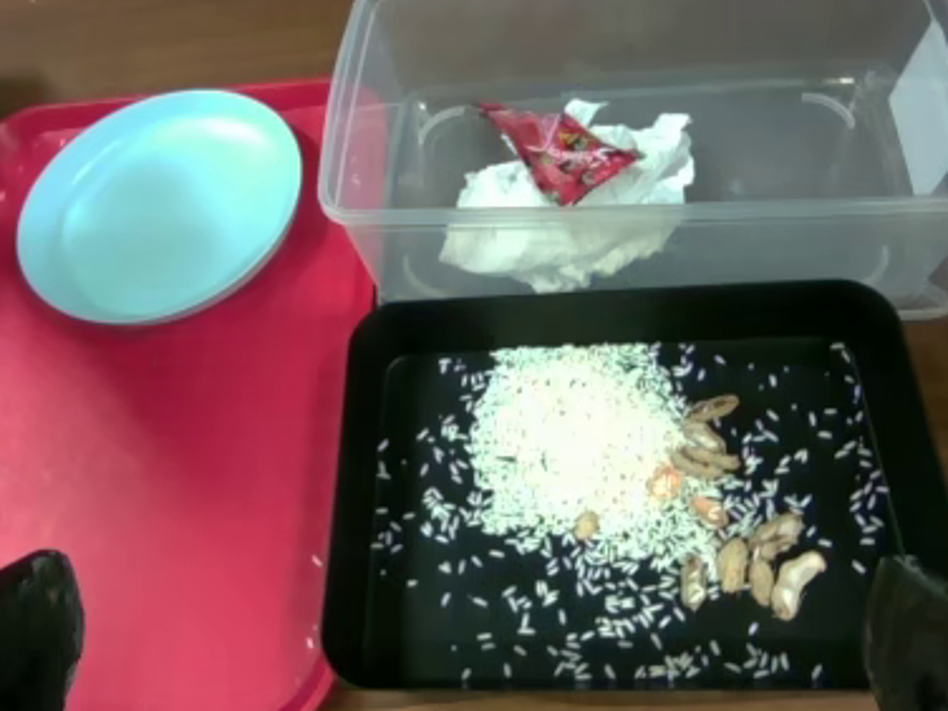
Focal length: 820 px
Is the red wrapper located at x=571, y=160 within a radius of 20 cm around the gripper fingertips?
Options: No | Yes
No
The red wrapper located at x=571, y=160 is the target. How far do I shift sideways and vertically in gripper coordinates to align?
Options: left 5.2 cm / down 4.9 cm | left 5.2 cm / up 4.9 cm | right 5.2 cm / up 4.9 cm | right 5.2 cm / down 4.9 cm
right 5.2 cm / down 4.9 cm
